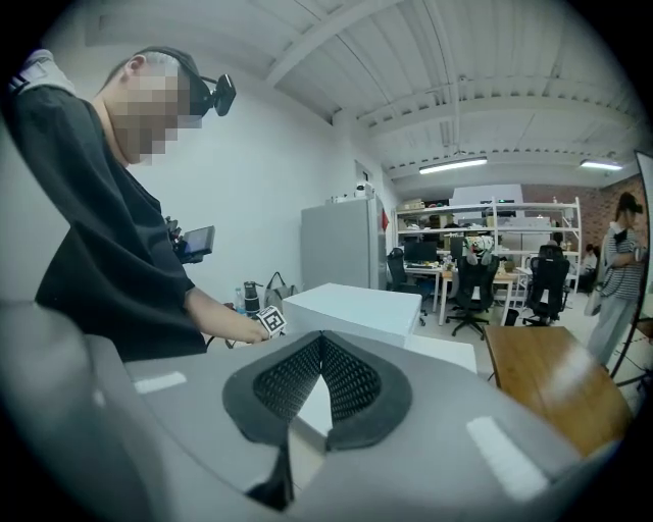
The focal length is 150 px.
range to the point at 208,224 (meters) = 0.78
farthest of the point at 237,195 and the point at 290,257 = point at 290,257
the point at 448,258/the point at 296,263 closer to camera = point at 296,263
